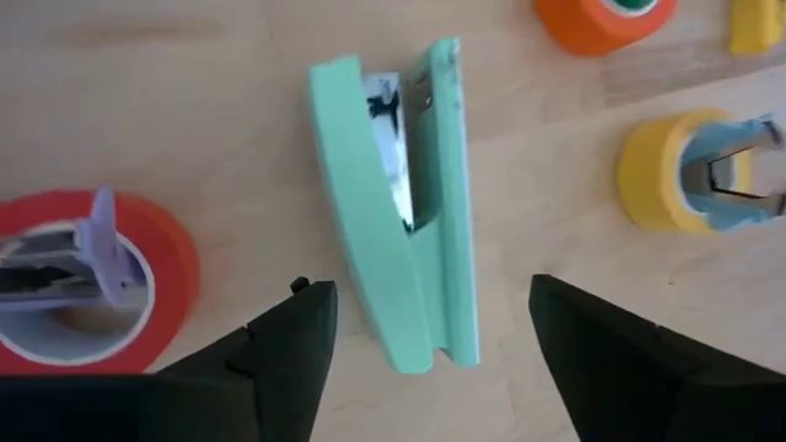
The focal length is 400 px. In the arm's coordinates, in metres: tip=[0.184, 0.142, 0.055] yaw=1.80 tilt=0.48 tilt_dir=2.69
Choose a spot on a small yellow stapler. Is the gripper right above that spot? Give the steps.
Small yellow stapler: at (752, 43)
Spot straight below the gripper: (401, 279)
Offset right in the picture ≈ 0.210 m
Offset up in the picture ≈ 0.119 m
Picture right, in the arm's axes = (cos(yaw), sin(yaw)) = (cos(1.80), sin(1.80)) = (-0.227, 0.974)
Picture up, in the arm's axes = (-sin(yaw), cos(yaw)) = (-0.974, -0.227)
Move = offset right × picture right + offset up × picture up = 0.210 × (-0.227, 0.974) + 0.119 × (-0.974, -0.227) = (-0.164, 0.178) m
New position = tip + move = (0.184, 0.142) + (-0.164, 0.178) = (0.020, 0.320) m
Distance to move = √((-0.164)² + 0.178²) = 0.242 m
Lined up (within 0.02 m)? 0.242 ≥ 0.02, so no
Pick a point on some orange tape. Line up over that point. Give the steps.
Orange tape: at (149, 226)
Spot straight below the gripper: (401, 279)
Offset right in the picture ≈ -0.078 m
Offset up in the picture ≈ 0.018 m
Picture right, in the arm's axes = (cos(yaw), sin(yaw)) = (cos(1.80), sin(1.80)) = (-0.227, 0.974)
Picture up, in the arm's axes = (-sin(yaw), cos(yaw)) = (-0.974, -0.227)
Move = offset right × picture right + offset up × picture up = -0.078 × (-0.227, 0.974) + 0.018 × (-0.974, -0.227) = (0.000, -0.080) m
New position = tip + move = (0.184, 0.142) + (0.000, -0.080) = (0.184, 0.062) m
Distance to move = √(0.000² + (-0.080)²) = 0.080 m
Lined up before the move (within 0.02 m)? 0.080 ≥ 0.02, so no
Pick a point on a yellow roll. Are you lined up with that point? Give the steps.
Yellow roll: at (658, 209)
Spot straight below the gripper: (401, 279)
Offset right in the picture ≈ 0.135 m
Offset up in the picture ≈ 0.027 m
Picture right, in the arm's axes = (cos(yaw), sin(yaw)) = (cos(1.80), sin(1.80)) = (-0.227, 0.974)
Picture up, in the arm's axes = (-sin(yaw), cos(yaw)) = (-0.974, -0.227)
Move = offset right × picture right + offset up × picture up = 0.135 × (-0.227, 0.974) + 0.027 × (-0.974, -0.227) = (-0.057, 0.125) m
New position = tip + move = (0.184, 0.142) + (-0.057, 0.125) = (0.127, 0.267) m
Distance to move = √((-0.057)² + 0.125²) = 0.137 m
Lined up (within 0.02 m)? 0.137 ≥ 0.02, so no
